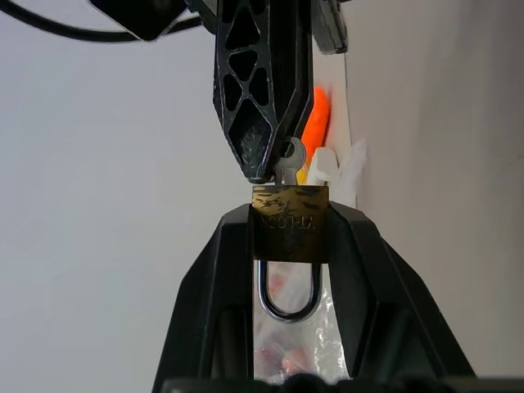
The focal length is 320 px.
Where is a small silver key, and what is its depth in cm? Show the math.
Location: (288, 167)
Endpoints: (282, 183), (298, 139)
Size in pixels = √((298 − 282)² + (183 − 139)²) = 47 px
Real size ≈ 1.4 cm
Distance = focal length × real size / size in pixels = 320 × 1.4 / 47 = 9.5 cm
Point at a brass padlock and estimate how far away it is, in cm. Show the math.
Location: (290, 212)
Endpoints: (288, 261), (291, 185)
Size in pixels = √((291 − 288)² + (261 − 185)²) = 76 px
Real size ≈ 2.2 cm
Distance = focal length × real size / size in pixels = 320 × 2.2 / 76 = 9.3 cm
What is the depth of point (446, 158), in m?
0.19
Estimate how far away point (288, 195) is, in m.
0.09
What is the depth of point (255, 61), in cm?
9.4
